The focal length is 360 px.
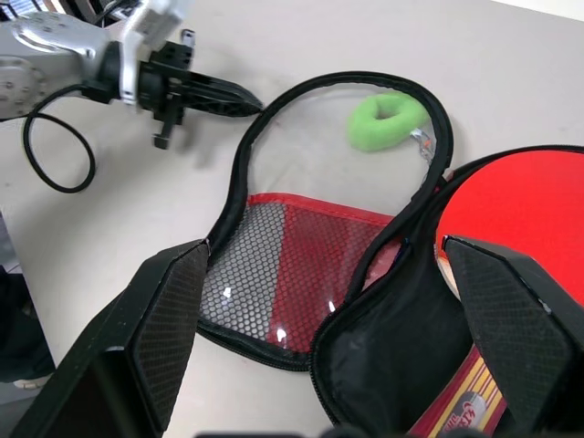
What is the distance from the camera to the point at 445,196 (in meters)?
0.265

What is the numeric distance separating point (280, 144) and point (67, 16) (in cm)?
22.0

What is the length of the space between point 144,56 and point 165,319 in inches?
11.70

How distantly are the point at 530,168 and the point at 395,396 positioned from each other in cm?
19.1

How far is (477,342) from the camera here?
8.8 centimetres

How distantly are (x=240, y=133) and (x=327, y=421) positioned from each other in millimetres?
261

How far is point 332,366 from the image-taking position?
8.20 inches

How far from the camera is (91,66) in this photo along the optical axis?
30.3 cm

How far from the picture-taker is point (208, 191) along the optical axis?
0.320m

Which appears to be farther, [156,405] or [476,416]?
[476,416]

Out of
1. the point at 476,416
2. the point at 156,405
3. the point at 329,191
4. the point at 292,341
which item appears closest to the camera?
the point at 156,405

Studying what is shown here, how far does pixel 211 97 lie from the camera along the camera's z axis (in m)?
0.338

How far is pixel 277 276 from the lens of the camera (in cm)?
25.4

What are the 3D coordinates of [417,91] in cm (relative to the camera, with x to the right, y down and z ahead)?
(12.0, -11.8, 33.1)

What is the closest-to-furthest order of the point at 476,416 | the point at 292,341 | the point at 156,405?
the point at 156,405
the point at 476,416
the point at 292,341

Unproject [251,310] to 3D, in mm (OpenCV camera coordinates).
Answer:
(-24, 62, 244)

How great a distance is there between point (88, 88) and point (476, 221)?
0.328m

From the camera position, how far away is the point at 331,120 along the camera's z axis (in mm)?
350

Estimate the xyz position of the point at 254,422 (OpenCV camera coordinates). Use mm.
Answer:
(-19, 118, 207)

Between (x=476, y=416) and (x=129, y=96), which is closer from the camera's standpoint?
(x=476, y=416)

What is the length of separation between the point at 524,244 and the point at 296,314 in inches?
6.02

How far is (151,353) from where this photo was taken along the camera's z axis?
0.215 feet
